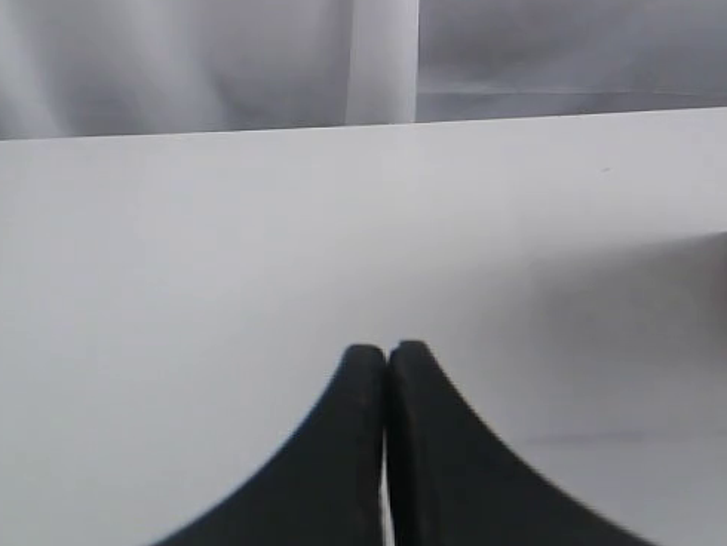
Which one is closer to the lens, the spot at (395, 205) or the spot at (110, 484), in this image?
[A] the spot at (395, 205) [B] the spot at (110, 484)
B
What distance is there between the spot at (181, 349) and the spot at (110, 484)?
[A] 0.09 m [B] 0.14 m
A
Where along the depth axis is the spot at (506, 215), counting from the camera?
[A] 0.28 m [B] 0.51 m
B
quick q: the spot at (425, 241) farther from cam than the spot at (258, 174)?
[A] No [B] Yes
A
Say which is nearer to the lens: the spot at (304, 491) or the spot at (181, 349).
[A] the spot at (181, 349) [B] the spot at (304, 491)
B
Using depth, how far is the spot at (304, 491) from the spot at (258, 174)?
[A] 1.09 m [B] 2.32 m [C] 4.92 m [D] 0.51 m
D
